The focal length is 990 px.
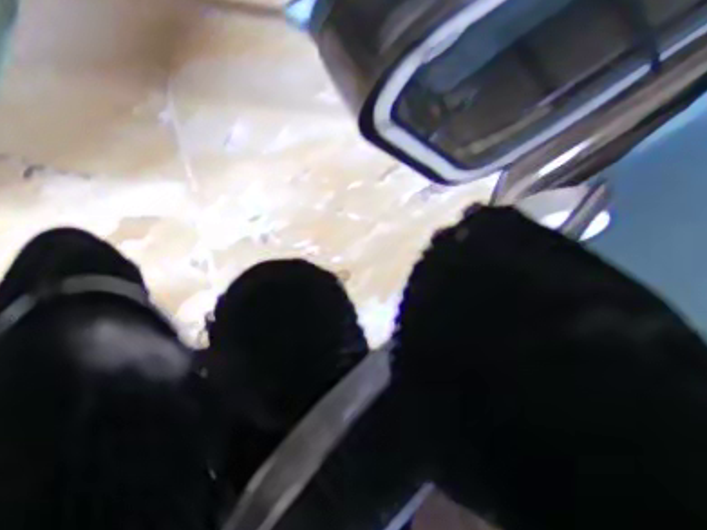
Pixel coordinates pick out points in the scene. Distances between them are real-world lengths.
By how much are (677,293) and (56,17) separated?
0.11 meters

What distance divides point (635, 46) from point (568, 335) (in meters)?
0.10

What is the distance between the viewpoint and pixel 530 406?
0.08 meters

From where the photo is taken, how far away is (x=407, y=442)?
0.09 metres

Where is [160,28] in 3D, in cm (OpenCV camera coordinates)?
(-2.6, -3.1, 13.3)

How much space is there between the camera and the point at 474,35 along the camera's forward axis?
161mm

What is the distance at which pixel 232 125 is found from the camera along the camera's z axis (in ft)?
0.54

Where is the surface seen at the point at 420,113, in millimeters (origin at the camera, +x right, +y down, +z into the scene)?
(9, -22, 155)

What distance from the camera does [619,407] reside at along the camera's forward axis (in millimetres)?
75

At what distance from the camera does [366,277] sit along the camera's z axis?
28.0 centimetres

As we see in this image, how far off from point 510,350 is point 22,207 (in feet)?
0.32

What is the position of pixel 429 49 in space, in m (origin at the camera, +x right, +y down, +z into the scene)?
(0.009, -0.027, 0.133)

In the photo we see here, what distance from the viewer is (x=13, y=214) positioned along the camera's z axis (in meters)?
0.15

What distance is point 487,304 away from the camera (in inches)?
3.35

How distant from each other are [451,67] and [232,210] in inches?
2.28

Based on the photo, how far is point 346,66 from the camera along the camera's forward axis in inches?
5.71
